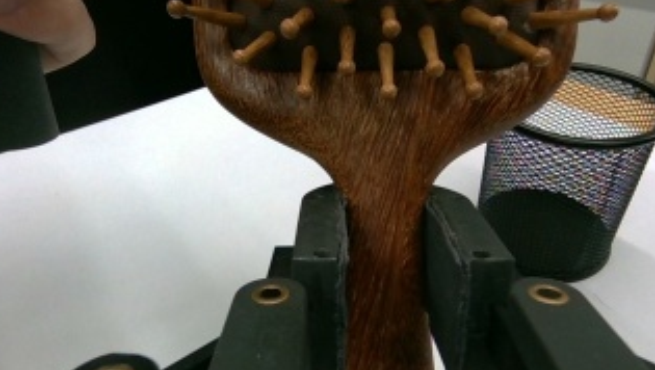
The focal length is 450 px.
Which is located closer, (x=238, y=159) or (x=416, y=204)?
(x=416, y=204)

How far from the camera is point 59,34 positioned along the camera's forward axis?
0.436 feet

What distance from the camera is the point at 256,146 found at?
410 millimetres

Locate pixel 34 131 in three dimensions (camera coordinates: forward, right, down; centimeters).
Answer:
(14.3, -9.1, -1.6)

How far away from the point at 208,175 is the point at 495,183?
0.764 ft

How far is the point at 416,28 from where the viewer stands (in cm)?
7.8

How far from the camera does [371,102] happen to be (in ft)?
0.26

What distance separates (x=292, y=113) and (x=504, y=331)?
0.05 meters

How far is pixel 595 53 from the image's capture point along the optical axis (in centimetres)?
134.9

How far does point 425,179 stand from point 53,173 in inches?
16.23

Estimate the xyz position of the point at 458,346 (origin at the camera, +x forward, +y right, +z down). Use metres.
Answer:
(0.070, 0.021, 0.026)

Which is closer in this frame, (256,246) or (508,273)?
(508,273)

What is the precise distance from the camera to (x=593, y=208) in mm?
224

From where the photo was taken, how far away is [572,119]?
0.836ft

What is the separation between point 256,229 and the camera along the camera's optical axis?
31.8cm

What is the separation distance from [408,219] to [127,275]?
0.26 m

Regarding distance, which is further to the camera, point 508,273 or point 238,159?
point 238,159

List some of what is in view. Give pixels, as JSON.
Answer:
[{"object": "black mesh cup", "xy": [579, 173]}]
